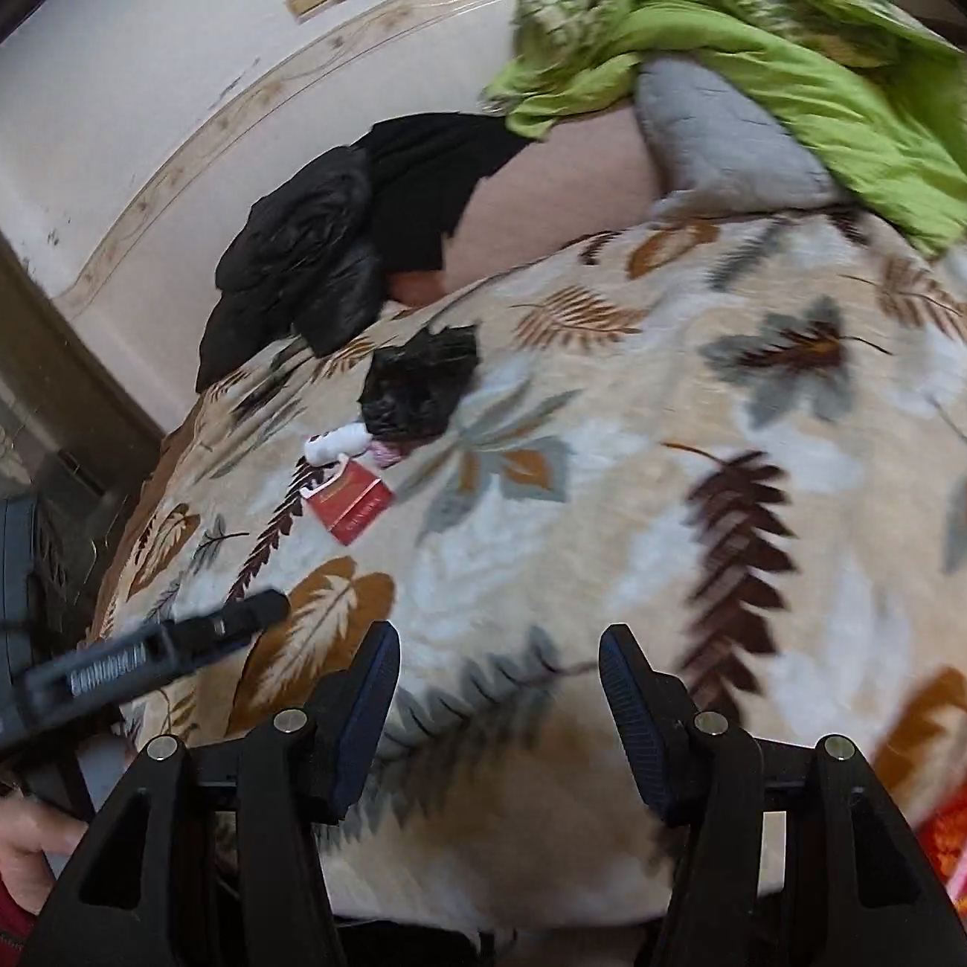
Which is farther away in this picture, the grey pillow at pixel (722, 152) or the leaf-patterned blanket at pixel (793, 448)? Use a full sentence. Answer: From the camera's viewpoint, the farther of the grey pillow at pixel (722, 152) and the leaf-patterned blanket at pixel (793, 448) is the grey pillow.
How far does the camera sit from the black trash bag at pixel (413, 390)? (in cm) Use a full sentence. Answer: The distance between the lens and the black trash bag at pixel (413, 390) is 35.0 cm.
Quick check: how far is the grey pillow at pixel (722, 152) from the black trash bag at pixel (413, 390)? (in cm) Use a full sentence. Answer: The direct distance between the grey pillow at pixel (722, 152) and the black trash bag at pixel (413, 390) works out to 47.9 cm.
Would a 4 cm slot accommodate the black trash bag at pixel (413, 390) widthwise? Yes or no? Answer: No
